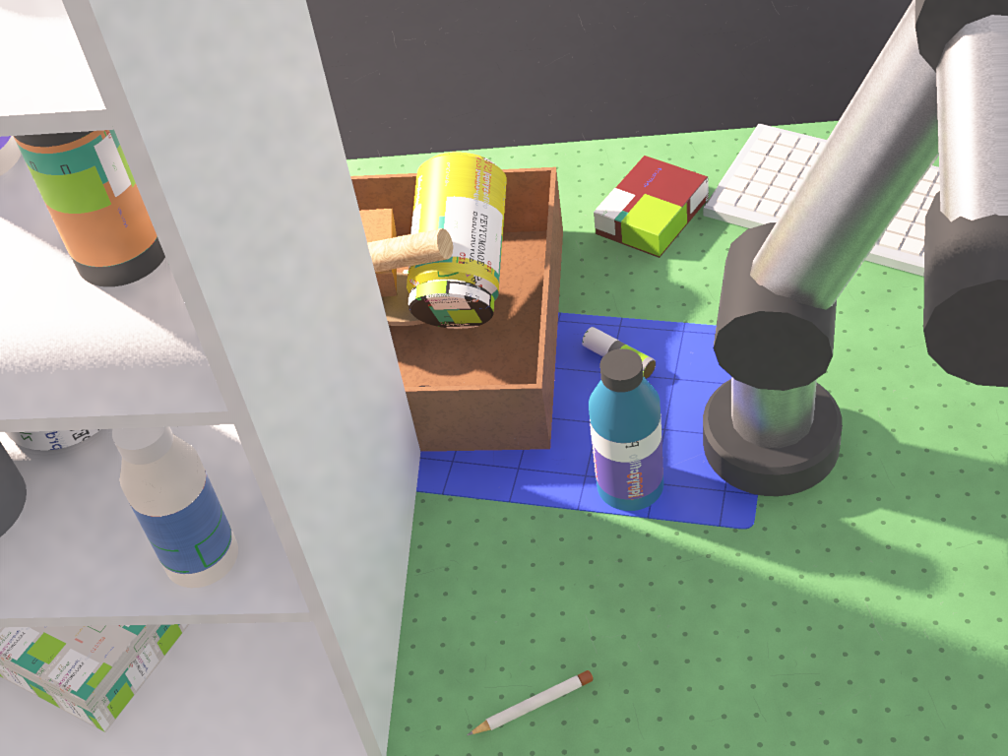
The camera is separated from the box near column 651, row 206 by 1.256 meters.
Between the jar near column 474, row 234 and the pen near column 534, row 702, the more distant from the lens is the jar.
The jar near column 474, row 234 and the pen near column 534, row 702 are 0.382 meters apart.
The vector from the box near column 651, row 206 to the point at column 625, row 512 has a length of 0.322 meters.
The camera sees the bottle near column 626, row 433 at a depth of 0.998 meters.
